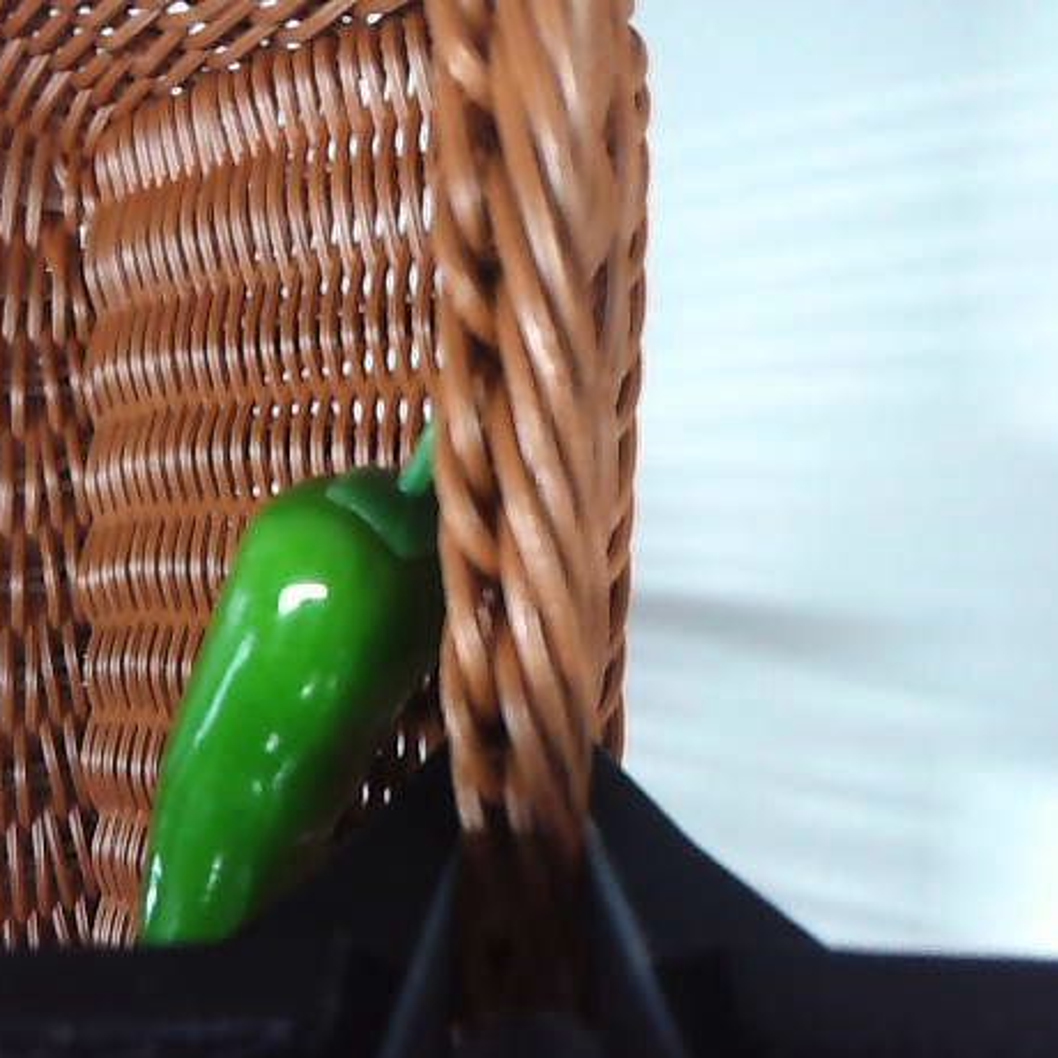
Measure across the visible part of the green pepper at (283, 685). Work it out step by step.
Real size ≈ 3.0 cm
Endpoints: (198, 654), (394, 726)
Size in pixels = sqrt((394 - 198)^2 + (726 - 654)^2) = 209 px
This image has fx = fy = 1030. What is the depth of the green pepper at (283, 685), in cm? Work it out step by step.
Depth = focal length * real size / size in pixels = 1030 * 3.0 / 209 = 14.8 cm
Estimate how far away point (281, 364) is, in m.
0.202
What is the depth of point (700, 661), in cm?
26.9
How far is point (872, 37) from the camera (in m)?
0.260
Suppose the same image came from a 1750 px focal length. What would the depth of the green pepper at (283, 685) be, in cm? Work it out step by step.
Depth = focal length * real size / size in pixels = 1750 * 3.0 / 209 = 25.1 cm
